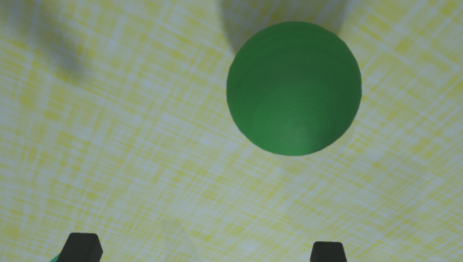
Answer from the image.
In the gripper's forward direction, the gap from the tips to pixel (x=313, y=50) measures 15 millimeters.
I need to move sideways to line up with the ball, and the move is 25 millimeters to the right.
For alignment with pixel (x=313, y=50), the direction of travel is right.
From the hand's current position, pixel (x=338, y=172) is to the right.
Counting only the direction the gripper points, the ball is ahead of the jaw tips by 8 millimeters.
